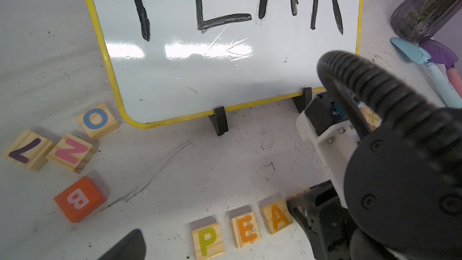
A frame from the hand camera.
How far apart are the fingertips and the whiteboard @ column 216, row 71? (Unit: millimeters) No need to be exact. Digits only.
199
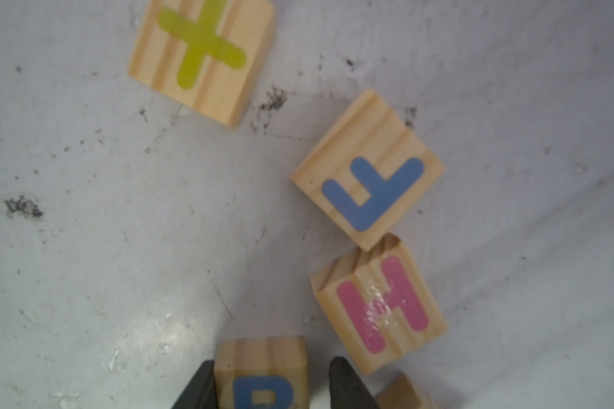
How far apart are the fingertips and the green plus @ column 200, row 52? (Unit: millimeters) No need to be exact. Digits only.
96
